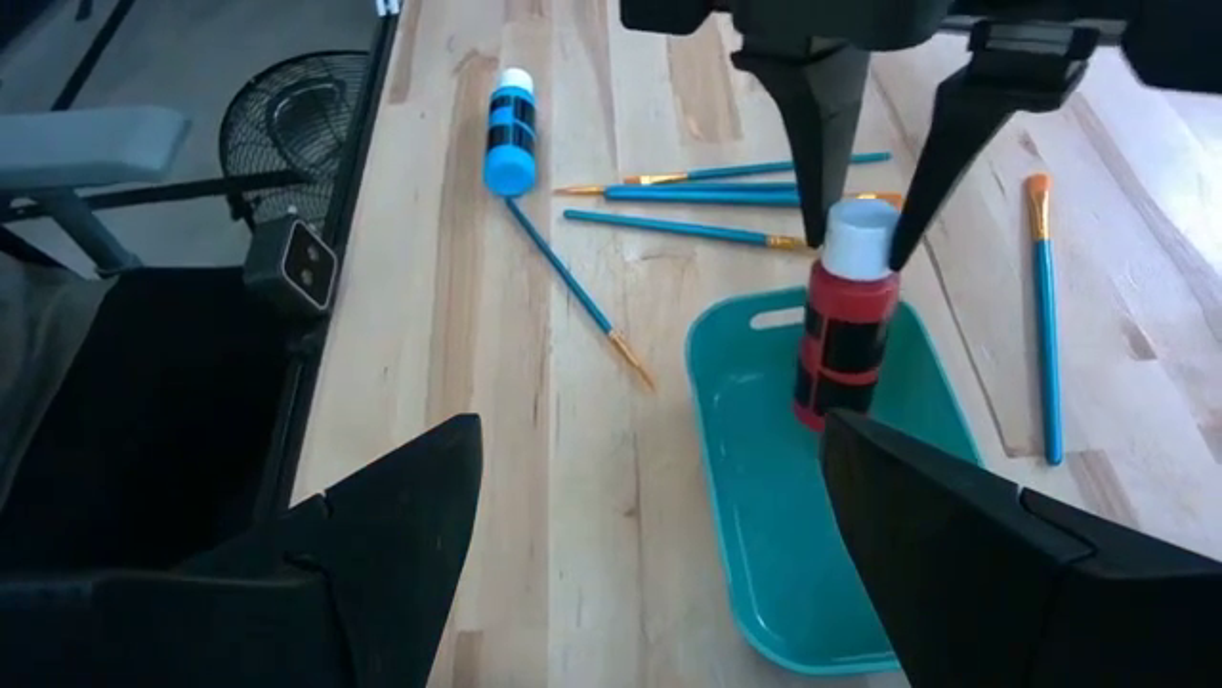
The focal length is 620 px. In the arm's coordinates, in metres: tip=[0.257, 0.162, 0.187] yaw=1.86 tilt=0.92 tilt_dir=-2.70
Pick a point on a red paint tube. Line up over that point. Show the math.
Red paint tube: at (846, 335)
Going straight down, the gripper lands at: (721, 610)
Gap right in the picture ≈ 0.058 m
Gap up in the picture ≈ 0.084 m
Picture right, in the arm's axes = (cos(yaw), sin(yaw)) = (cos(1.86), sin(1.86)) = (-0.285, 0.958)
Picture up, in the arm's axes = (-sin(yaw), cos(yaw)) = (-0.958, -0.285)
Move = gap right × picture right + gap up × picture up = 0.058 × (-0.285, 0.958) + 0.084 × (-0.958, -0.285) = (-0.097, 0.032) m
New position = tip + move = (0.257, 0.162) + (-0.097, 0.032) = (0.160, 0.194) m
Distance to move = √((-0.097)² + 0.032²) = 0.102 m
Lined up to begin with (within 0.02 m)? 0.102 ≥ 0.02, so no
